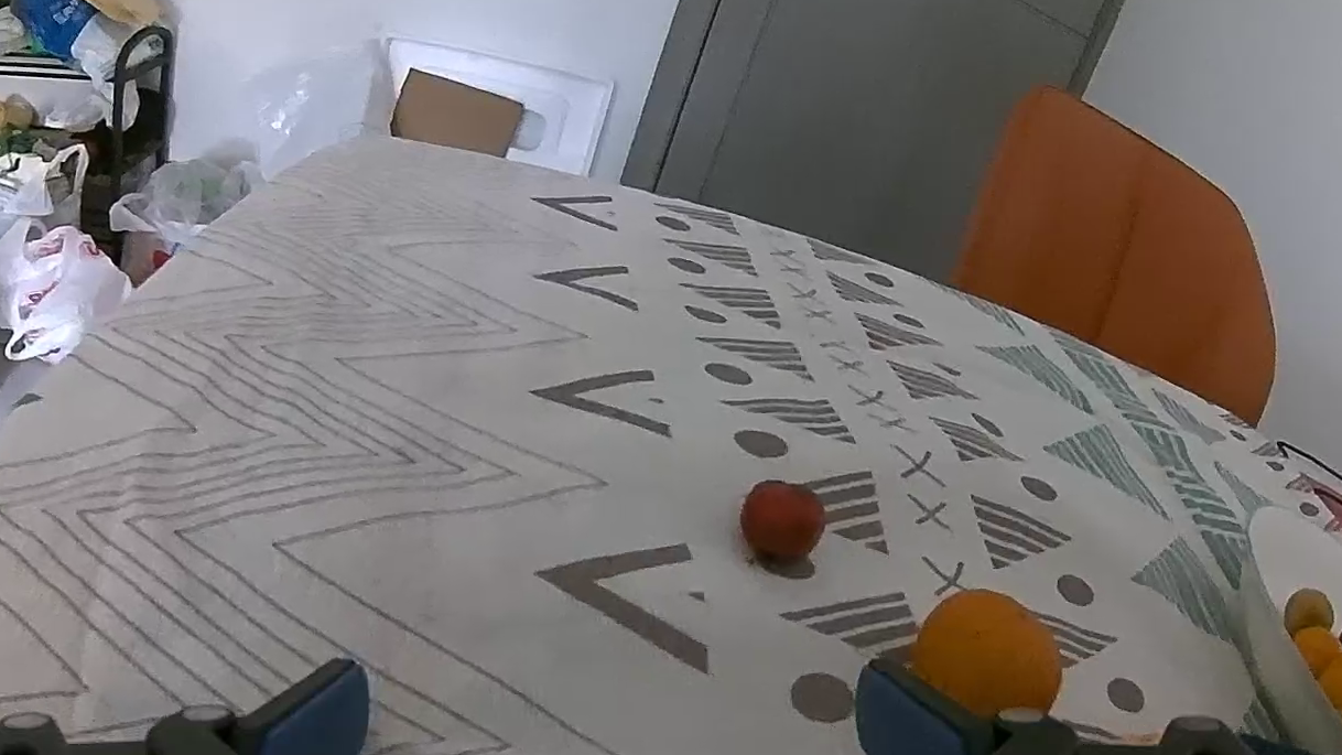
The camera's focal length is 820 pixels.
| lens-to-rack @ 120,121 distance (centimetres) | 124 |
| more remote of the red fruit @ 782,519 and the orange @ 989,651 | red fruit |
